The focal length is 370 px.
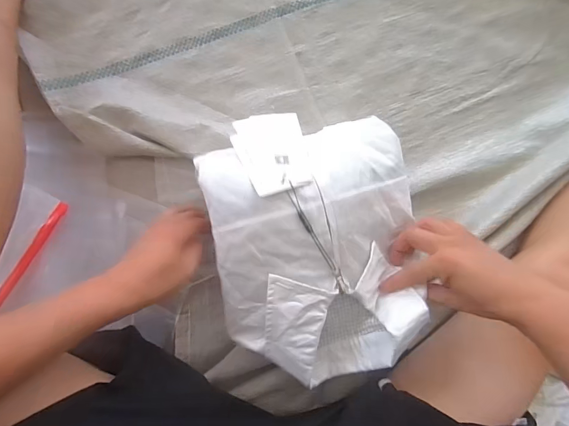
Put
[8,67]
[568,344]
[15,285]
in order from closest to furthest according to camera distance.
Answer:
[568,344]
[8,67]
[15,285]

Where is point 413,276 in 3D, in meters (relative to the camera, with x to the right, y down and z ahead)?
(0.157, 0.077, 0.450)

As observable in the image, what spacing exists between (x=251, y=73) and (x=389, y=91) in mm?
218

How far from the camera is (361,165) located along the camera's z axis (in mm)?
460

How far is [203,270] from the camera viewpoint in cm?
53.9

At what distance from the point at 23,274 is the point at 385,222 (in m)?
0.488

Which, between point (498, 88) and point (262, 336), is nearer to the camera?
point (262, 336)

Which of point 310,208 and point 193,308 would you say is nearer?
point 310,208

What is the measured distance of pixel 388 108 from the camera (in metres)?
0.584

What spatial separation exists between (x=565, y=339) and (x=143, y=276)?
0.419m

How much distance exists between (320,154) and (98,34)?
1.196 feet

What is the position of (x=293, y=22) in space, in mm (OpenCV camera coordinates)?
(13, -288, 560)

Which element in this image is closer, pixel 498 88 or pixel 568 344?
pixel 568 344

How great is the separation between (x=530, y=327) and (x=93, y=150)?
1.881ft

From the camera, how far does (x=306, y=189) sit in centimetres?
43.4

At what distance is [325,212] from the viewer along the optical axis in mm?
439

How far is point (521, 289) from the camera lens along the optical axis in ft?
1.228

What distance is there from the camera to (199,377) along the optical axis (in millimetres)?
470

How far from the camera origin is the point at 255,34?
0.558m

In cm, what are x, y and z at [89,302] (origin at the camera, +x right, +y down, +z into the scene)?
(-19.0, 8.8, 36.2)

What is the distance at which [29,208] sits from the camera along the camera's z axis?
0.512 meters

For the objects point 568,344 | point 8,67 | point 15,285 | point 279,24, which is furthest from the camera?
point 279,24

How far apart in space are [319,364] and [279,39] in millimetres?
473
